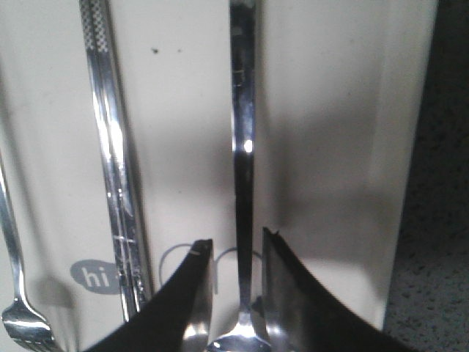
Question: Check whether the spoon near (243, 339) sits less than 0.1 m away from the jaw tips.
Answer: yep

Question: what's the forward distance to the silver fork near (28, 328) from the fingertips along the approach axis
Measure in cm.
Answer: The silver fork near (28, 328) is 2.4 cm ahead.

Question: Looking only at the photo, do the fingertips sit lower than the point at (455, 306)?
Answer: Nope.

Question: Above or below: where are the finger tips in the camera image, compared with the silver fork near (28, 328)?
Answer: The finger tips appear above the silver fork near (28, 328) in the camera image.

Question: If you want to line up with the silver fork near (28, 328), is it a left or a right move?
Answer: The answer is left.

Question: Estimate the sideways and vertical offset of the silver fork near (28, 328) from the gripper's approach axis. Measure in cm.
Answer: Shift 9.1 cm to the left and 4.9 cm down.

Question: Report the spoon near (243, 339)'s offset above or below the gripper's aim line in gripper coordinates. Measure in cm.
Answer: For the arm to point straight at the spoon near (243, 339), its up/down shift in the gripper's frame is 4.9 cm down.

